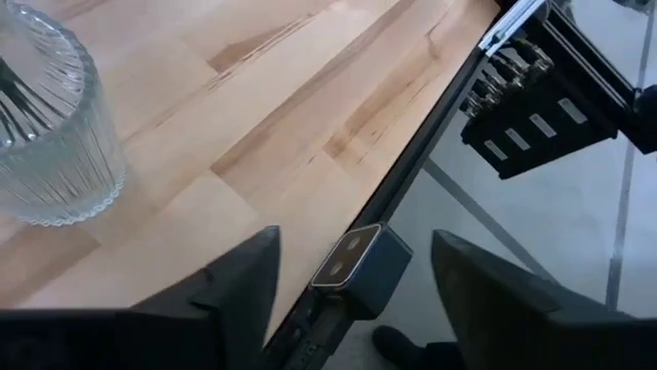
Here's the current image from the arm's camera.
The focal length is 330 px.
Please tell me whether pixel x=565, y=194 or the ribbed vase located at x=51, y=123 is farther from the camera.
Pixel x=565, y=194.
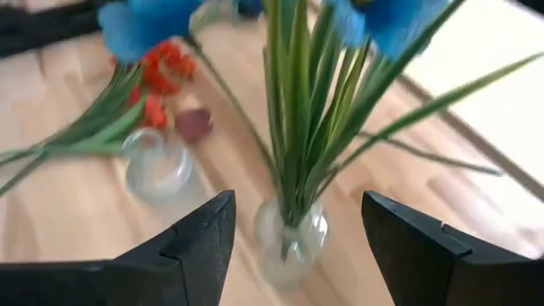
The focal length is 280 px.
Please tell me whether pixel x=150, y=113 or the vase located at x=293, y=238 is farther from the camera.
Pixel x=150, y=113.
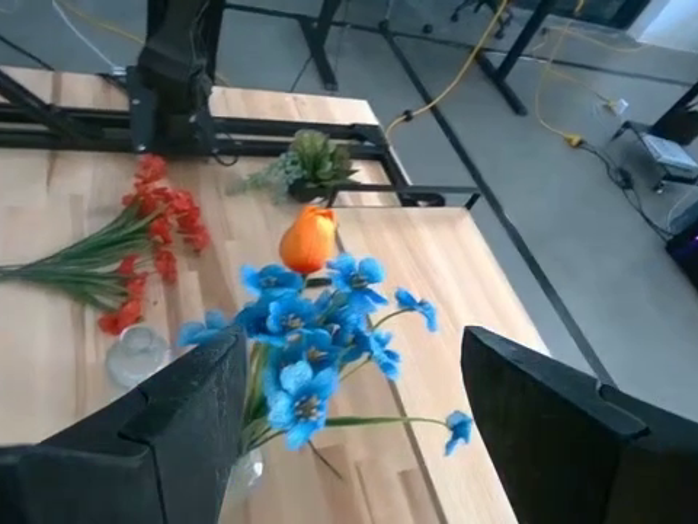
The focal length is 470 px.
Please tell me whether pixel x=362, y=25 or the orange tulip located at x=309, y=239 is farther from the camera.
Pixel x=362, y=25.
